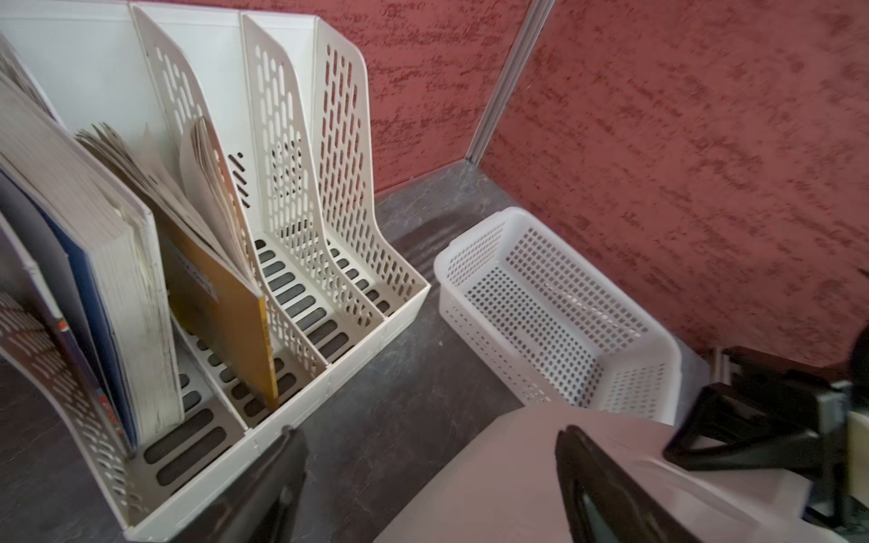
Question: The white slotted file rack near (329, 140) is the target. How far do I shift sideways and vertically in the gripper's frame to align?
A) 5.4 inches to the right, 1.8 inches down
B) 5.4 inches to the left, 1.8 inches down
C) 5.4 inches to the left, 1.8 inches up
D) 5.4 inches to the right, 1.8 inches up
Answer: C)

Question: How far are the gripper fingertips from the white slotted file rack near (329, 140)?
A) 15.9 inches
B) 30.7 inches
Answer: A)

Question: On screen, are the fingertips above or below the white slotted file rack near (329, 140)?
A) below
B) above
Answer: A)

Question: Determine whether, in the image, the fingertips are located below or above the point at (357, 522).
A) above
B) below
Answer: A)

